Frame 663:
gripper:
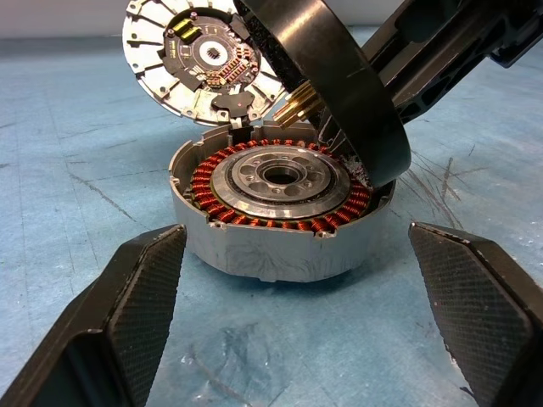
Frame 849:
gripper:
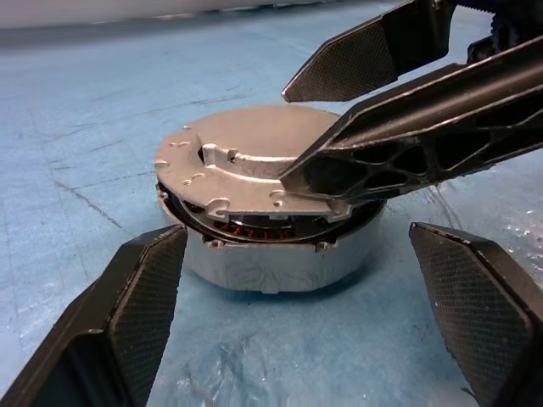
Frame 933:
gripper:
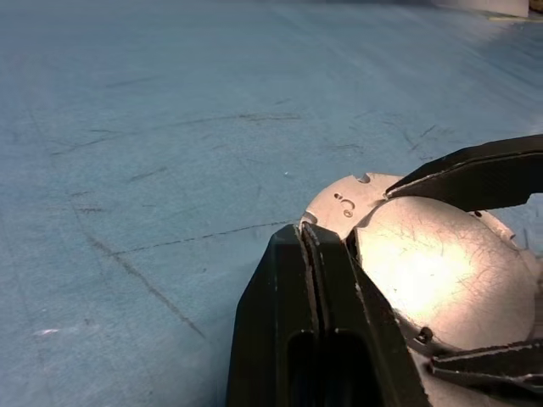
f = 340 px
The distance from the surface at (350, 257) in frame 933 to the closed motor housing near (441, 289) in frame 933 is 42 mm.
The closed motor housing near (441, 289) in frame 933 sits 99 mm from the camera.
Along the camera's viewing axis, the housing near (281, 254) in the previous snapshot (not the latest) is 110 mm out.
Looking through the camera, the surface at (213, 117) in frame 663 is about 173 mm away.
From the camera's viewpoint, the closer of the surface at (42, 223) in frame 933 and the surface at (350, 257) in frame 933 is the surface at (350, 257) in frame 933.
